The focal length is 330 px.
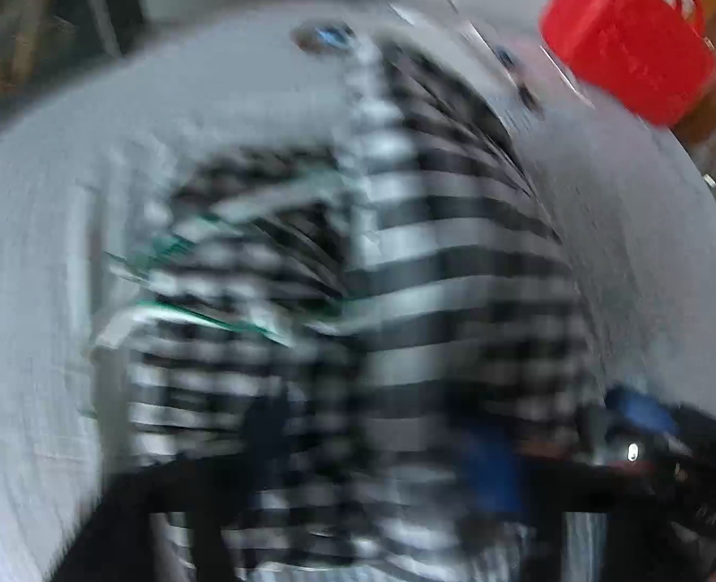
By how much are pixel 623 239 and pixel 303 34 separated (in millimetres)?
397

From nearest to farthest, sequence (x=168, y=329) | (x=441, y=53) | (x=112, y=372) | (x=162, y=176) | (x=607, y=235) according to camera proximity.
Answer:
(x=168, y=329) < (x=112, y=372) < (x=162, y=176) < (x=607, y=235) < (x=441, y=53)

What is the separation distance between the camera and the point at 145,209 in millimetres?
189

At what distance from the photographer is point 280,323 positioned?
131 mm

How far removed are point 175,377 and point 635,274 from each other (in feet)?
1.192

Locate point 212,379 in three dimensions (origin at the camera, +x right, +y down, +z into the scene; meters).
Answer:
(-0.063, 0.037, 0.128)

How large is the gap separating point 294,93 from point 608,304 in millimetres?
315

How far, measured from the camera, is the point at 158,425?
0.359ft

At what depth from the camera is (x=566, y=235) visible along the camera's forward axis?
0.230 m

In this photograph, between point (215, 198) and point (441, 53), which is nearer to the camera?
point (215, 198)

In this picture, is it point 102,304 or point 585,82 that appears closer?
point 102,304

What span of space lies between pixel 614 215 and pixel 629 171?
123 mm

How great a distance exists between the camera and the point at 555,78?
0.337 metres

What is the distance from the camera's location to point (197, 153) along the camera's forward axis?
0.209m

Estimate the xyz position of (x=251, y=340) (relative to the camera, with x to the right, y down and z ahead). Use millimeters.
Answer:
(-45, 21, 136)

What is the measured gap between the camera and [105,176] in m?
0.194

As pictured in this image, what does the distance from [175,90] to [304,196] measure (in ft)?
0.707

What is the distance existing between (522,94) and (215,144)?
0.320m

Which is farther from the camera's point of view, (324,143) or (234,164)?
(324,143)

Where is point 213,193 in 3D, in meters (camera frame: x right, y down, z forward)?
(-0.077, -0.052, 0.159)

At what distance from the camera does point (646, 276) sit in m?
0.236

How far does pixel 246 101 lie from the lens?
233 millimetres

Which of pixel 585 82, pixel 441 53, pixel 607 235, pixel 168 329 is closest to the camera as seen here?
pixel 168 329
